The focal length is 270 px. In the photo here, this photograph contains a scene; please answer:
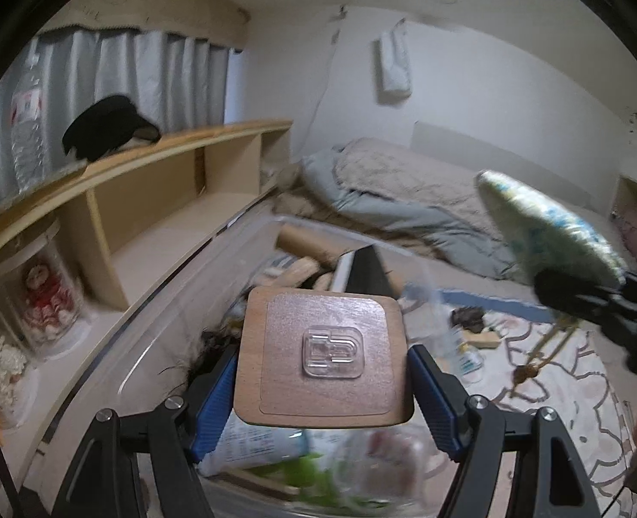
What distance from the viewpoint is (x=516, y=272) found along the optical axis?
0.72 meters

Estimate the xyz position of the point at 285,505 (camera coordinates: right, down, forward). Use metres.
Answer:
(-0.024, 0.167, 0.121)

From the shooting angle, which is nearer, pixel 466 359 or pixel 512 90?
pixel 466 359

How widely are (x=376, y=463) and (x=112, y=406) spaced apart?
0.638 feet

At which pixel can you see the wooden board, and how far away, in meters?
[324, 358], 0.102 meters

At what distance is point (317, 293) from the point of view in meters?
0.12

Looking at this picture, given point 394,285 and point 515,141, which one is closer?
point 394,285

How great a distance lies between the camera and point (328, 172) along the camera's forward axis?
0.80m

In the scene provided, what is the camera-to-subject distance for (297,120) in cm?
113.1

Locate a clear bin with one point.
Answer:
(163, 330)

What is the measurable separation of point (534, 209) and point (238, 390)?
14.8 centimetres

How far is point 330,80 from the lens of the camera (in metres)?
1.00

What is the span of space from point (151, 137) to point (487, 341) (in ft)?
2.60

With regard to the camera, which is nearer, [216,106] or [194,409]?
[194,409]

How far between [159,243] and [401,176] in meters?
0.76

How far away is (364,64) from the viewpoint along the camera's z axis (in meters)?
0.94

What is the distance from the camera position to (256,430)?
0.16 m

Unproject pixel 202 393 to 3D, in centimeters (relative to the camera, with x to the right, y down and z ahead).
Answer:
(-4.1, 4.6, 7.8)

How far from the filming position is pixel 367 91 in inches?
39.34
